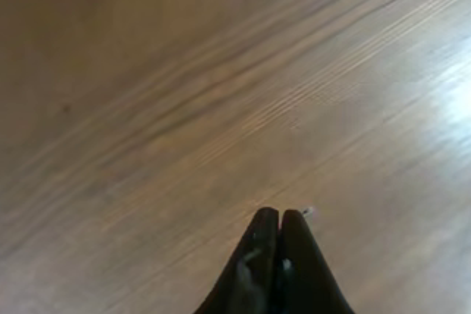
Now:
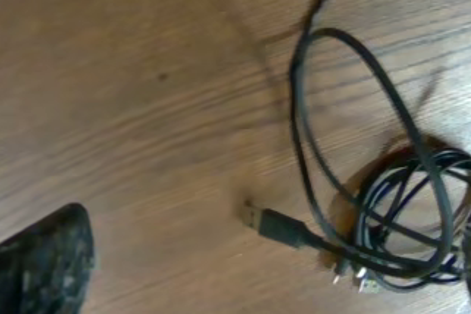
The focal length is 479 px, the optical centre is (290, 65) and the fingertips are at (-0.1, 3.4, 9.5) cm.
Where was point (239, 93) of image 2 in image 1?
[144, 104]
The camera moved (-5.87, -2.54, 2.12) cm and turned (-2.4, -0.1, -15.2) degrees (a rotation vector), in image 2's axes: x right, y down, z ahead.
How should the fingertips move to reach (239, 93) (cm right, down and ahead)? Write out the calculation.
Match in image 1: (144, 104)
Lens distortion: small
Without the rotation = (144, 104) rotated by (2.4, 0.1, 15.2) degrees = (143, 45)
Disparity in x = 143 - 239 = -96 px
Pixels from centre = 143 - 290 = -147 px
Depth = (focal length * move right - pixels from centre * move ahead) / disparity = (479 * (-5.87) - (-147) * 2.12) / (-96) = (-2811.73 - (-311.64)) / (-96) = -2500.09 / (-96) = 26.0 cm
Right of the camera = (x - centre x) * depth / focal length = (239 - 290) * 26.0 / 479 = -2.8 cm
Down from the camera = (y - centre y) * depth / focal length = (93 - 65) * 26.0 / 479 = 1.5 cm
From the fingertips = (right, down, depth) - fingertips = (-2.8, 1.5, 26.0) - (-0.1, 3.4, 9.5) = (-2.7, -1.9, 16.5) cm
Between the fingers? no
